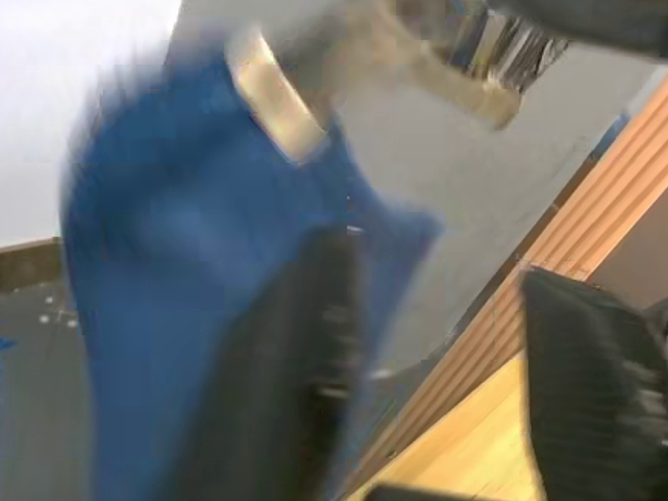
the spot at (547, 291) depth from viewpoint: 3.6 inches
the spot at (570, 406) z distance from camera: 2.9 inches
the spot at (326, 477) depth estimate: 2.7 inches
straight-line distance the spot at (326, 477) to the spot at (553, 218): 17.1 inches
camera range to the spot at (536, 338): 3.5 inches
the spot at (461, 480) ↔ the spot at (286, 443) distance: 13.0 inches
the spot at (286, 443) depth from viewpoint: 2.4 inches
